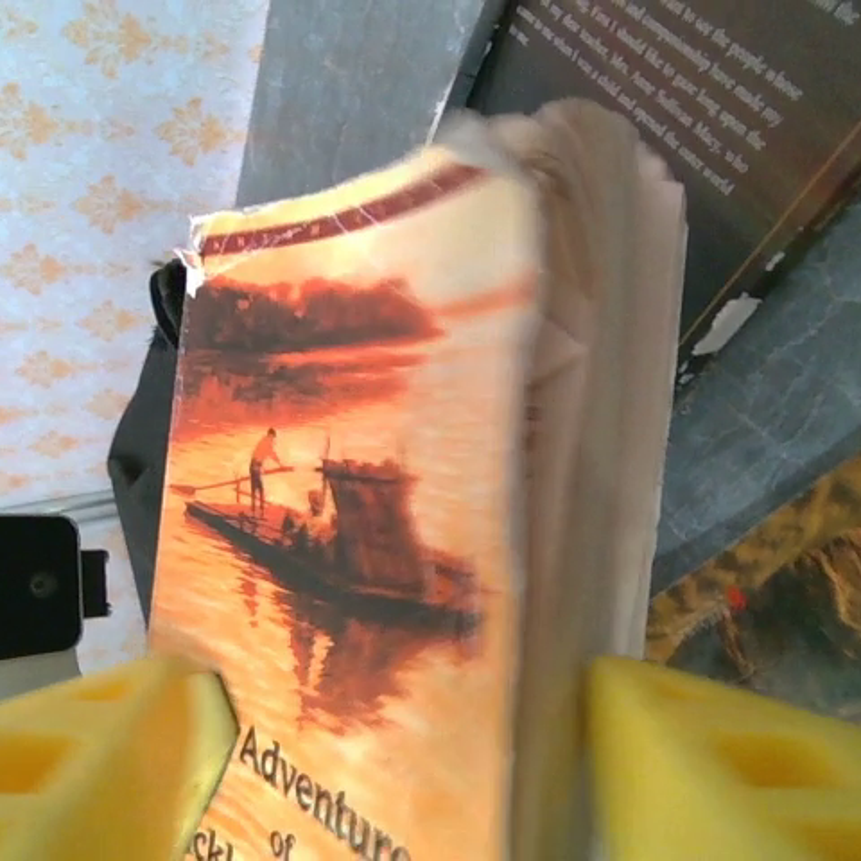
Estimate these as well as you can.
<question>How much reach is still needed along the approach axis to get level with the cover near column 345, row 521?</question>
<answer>1.1 inches</answer>
